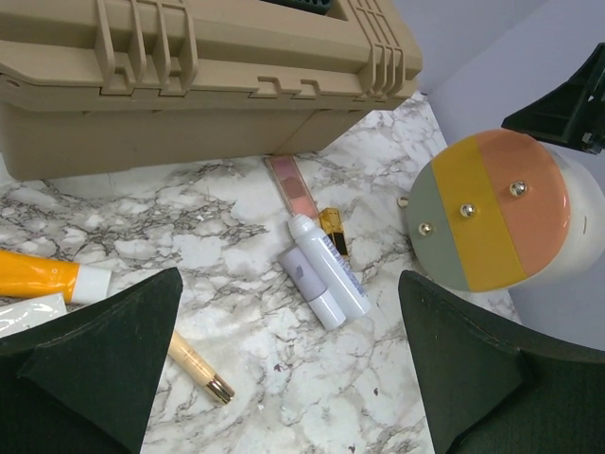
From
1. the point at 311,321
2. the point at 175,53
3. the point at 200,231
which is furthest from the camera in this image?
the point at 311,321

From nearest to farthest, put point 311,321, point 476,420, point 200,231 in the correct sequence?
point 476,420
point 200,231
point 311,321

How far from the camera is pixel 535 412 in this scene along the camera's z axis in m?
0.063

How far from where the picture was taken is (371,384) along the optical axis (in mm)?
492

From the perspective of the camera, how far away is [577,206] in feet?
1.497

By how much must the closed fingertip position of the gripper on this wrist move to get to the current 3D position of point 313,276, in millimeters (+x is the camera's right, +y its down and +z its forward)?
(16, 38, 319)

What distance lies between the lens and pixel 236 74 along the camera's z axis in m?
0.297

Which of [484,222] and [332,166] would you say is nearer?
[484,222]

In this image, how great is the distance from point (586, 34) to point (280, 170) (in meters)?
0.644

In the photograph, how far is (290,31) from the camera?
311mm

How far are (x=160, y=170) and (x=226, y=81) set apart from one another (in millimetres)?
188

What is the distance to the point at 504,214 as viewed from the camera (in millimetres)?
499

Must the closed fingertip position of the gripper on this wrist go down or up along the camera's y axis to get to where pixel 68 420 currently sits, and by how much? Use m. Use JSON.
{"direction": "down", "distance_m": 0.022}

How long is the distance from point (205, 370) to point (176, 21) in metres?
0.301

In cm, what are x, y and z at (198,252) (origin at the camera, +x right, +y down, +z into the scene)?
(-12.3, 2.3, 42.4)

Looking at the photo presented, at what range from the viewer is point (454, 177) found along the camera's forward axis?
56.3cm

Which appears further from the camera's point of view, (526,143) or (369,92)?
(526,143)

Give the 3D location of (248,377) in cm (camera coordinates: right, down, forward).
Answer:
(-6.3, 15.9, 40.2)

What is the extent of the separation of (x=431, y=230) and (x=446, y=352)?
51.8cm

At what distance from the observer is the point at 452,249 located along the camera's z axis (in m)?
0.560

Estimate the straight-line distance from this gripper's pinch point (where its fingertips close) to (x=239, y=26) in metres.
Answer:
0.220

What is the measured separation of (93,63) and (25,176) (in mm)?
179

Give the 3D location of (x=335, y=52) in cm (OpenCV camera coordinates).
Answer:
(2.8, -16.9, 34.8)

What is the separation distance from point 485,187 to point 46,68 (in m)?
0.512

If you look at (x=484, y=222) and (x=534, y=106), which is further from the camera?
(x=484, y=222)

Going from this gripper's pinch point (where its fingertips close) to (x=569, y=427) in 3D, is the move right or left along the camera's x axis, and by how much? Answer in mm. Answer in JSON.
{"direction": "right", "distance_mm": 48}

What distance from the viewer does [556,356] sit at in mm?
62
